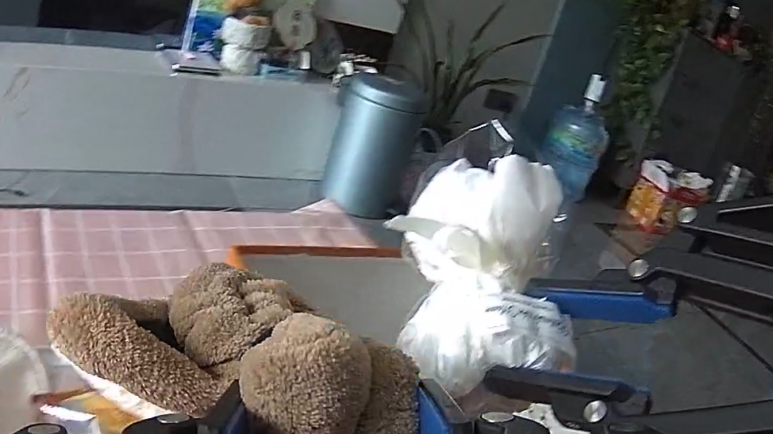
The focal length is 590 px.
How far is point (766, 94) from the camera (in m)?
2.84
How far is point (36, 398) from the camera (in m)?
0.36
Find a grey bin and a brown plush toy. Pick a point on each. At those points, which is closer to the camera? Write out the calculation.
Grey bin: pixel (384, 111), depth: about 163.7 cm
Brown plush toy: pixel (331, 397), depth: about 12.7 cm
Comparison: 12.7 < 163.7
Closer to the camera: brown plush toy
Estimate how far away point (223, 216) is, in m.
0.71
